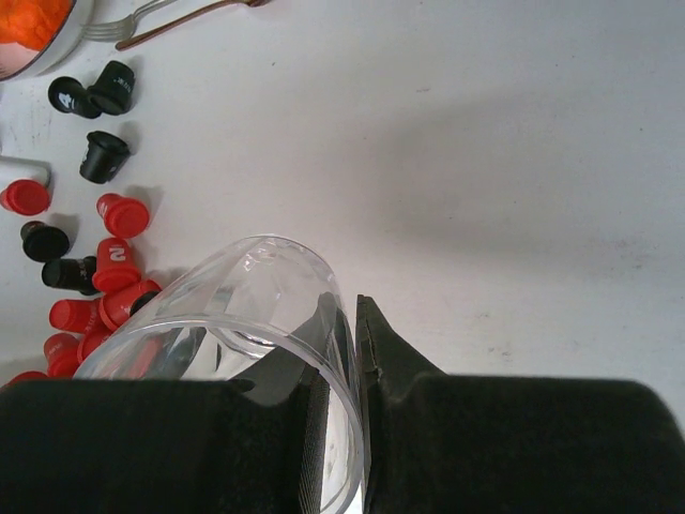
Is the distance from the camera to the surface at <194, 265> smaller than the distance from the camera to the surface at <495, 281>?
No
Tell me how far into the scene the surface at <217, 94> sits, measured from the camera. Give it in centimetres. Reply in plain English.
Somewhere near 37.2 cm.
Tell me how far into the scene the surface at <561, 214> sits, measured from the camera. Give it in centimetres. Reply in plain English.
25.3 cm or so.
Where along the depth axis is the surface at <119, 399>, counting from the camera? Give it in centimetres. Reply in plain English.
About 3.3 cm from the camera.
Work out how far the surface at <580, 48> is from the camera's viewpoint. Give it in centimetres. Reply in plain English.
Looks like 26.5 cm.
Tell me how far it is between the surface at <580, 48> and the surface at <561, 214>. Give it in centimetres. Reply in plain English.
Best guess: 11.0 cm.
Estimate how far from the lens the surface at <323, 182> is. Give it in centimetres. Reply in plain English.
It's roughly 31.6 cm from the lens.
